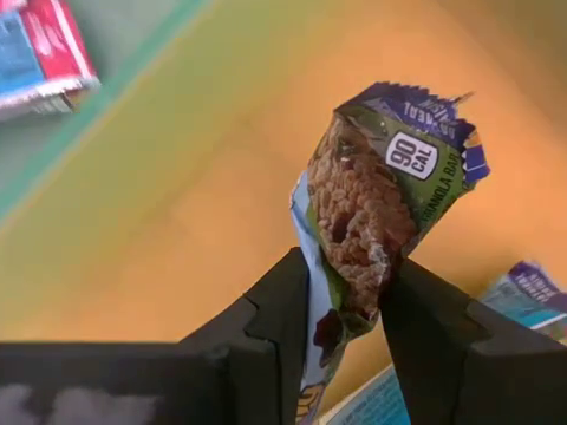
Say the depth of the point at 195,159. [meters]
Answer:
I'd say 0.146 m.
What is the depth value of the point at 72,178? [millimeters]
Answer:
151 mm or so.
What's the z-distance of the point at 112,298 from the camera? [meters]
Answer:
Its depth is about 0.152 m.
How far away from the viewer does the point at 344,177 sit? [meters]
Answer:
The camera is 0.076 m from the point at 344,177.
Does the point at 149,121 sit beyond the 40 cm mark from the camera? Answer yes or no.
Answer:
no
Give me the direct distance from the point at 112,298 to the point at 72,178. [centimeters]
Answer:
Estimated: 4.8 cm.
